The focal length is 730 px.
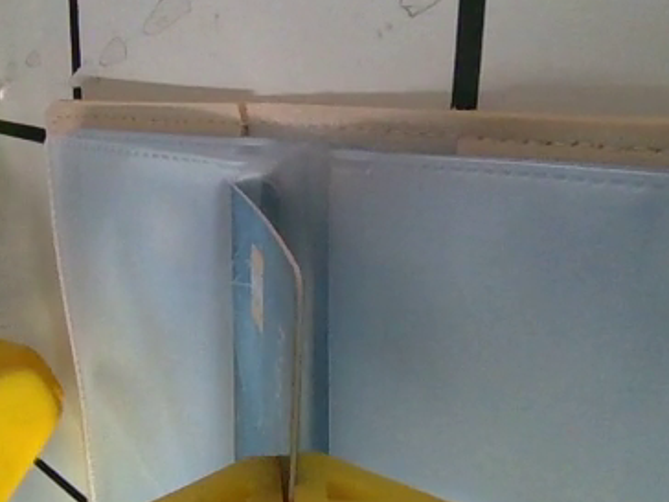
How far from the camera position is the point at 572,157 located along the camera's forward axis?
0.09 m

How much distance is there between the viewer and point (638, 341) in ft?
0.27

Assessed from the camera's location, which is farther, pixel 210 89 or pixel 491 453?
pixel 210 89

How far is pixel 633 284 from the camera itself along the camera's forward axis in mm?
82

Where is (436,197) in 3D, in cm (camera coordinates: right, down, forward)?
(1.3, -0.7, 9.6)

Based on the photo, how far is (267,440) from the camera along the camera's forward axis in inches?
4.71

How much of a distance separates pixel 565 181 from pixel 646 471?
0.03 metres

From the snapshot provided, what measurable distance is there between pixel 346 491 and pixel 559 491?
0.092 feet

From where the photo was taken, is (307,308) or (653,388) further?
(307,308)

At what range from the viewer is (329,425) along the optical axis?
0.12 metres

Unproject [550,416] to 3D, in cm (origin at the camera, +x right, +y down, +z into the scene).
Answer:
(2.6, 2.0, 9.0)

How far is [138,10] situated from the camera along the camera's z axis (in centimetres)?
14.0

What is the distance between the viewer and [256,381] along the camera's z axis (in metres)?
0.12

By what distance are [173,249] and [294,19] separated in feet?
0.15

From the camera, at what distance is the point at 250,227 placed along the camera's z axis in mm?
115

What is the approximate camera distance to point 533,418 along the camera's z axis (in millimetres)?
92

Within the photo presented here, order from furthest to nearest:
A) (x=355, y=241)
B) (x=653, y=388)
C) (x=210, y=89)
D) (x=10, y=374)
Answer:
(x=10, y=374)
(x=210, y=89)
(x=355, y=241)
(x=653, y=388)

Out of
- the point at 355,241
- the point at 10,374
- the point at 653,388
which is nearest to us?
the point at 653,388

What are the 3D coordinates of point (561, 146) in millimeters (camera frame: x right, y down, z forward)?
(27, -13, 89)

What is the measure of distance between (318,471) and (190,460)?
2.60 inches

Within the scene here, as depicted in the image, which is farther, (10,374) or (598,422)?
(10,374)

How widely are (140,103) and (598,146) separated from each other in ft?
0.30
